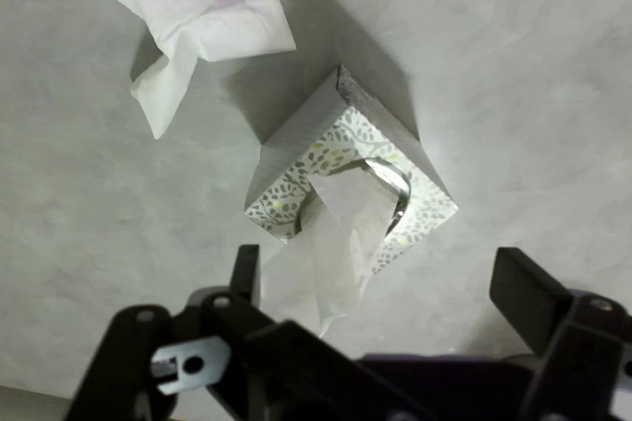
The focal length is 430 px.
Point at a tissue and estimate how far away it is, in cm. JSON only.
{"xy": [212, 30], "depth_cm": 32.0}
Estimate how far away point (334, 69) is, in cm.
38.7
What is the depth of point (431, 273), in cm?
49.7
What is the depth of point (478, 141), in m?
0.414
